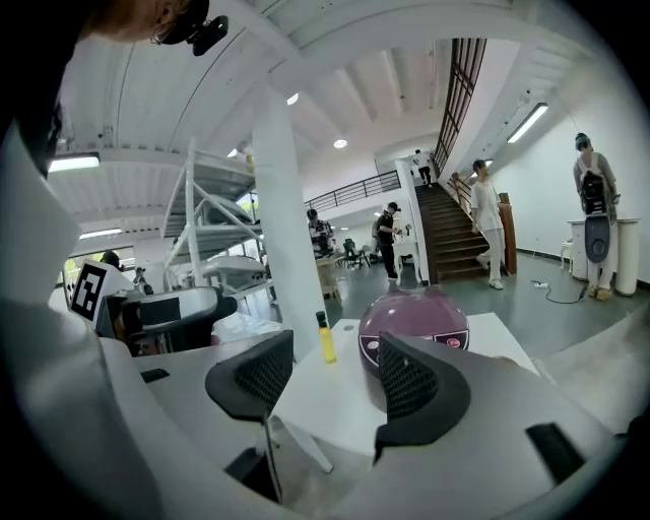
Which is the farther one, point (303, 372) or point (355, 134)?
point (355, 134)

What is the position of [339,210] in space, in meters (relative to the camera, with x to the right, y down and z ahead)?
(0.327, -2.270, 7.050)

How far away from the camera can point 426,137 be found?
5101 mm

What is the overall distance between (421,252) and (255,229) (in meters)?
2.42

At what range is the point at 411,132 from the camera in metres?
5.11

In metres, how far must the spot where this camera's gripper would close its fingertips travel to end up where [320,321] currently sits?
0.44

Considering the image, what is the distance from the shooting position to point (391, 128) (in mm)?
5398

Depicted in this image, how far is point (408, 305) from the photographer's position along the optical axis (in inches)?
13.72

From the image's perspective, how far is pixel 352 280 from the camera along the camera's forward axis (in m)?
3.86

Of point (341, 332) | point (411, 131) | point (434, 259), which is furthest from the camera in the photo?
point (411, 131)

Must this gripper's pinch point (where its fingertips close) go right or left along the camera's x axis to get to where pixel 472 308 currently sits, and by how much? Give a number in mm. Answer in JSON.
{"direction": "right", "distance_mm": 1584}

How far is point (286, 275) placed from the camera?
95.1 cm

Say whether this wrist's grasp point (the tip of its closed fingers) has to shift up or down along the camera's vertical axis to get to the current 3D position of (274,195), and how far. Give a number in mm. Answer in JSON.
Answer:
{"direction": "up", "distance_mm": 461}

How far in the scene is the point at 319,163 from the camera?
716.9cm

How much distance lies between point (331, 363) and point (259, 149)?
1.36 metres

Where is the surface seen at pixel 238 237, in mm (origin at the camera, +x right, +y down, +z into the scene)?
(-792, -180, 1156)

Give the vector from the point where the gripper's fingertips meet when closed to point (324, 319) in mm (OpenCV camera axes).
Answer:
(-22, 161, 411)

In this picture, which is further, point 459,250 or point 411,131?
point 411,131

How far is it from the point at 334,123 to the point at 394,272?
673.9 centimetres

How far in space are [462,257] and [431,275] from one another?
0.87m

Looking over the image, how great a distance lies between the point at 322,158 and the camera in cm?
708.0

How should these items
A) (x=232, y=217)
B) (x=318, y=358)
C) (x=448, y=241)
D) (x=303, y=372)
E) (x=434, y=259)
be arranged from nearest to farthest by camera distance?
(x=303, y=372), (x=318, y=358), (x=232, y=217), (x=434, y=259), (x=448, y=241)

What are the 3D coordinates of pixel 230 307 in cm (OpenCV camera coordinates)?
(-13.6, 6.4, 17.5)

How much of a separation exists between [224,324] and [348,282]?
2.87 meters

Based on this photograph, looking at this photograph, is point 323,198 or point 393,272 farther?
point 323,198

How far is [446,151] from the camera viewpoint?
3.44m

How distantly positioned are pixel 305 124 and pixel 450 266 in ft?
23.43
